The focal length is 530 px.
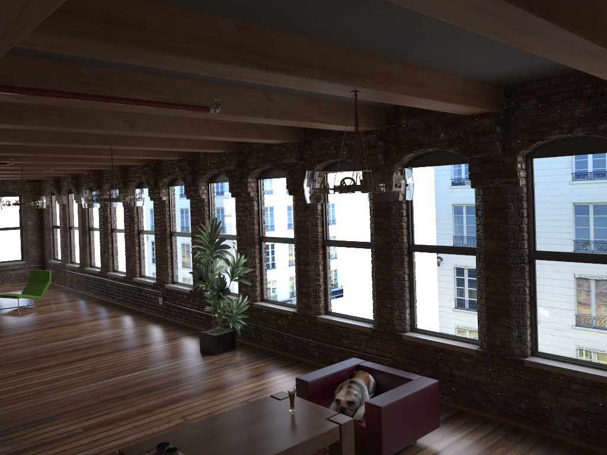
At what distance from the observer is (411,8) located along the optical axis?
2.17 metres

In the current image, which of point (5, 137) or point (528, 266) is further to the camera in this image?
point (5, 137)

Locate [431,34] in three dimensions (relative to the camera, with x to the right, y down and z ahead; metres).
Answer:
(0.83, -1.10, 3.41)

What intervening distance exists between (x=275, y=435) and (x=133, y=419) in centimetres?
244

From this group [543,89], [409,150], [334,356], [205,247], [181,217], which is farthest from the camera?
[181,217]

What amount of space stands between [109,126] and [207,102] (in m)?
1.49

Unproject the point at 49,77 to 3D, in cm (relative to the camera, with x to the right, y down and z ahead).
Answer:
(-180, -89, 372)

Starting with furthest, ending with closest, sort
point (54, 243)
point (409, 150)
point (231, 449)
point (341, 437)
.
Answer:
point (54, 243) > point (409, 150) > point (341, 437) > point (231, 449)

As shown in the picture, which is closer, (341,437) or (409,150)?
(341,437)

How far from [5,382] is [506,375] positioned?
636cm

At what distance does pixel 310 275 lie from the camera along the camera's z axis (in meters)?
7.41

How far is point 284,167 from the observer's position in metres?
7.68

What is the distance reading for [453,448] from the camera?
4.82m

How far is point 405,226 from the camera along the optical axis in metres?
6.30

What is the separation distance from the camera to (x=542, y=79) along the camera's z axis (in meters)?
4.91

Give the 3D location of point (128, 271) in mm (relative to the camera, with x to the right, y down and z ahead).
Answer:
(-3948, 1529, 11836)

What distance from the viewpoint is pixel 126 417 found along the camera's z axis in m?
5.77

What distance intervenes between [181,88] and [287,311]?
431 cm

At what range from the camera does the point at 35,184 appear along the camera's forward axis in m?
16.2

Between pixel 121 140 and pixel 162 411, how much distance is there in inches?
138

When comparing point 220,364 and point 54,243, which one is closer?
point 220,364

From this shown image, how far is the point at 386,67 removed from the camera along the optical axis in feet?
13.0

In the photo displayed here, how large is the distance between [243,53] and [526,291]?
3.78m
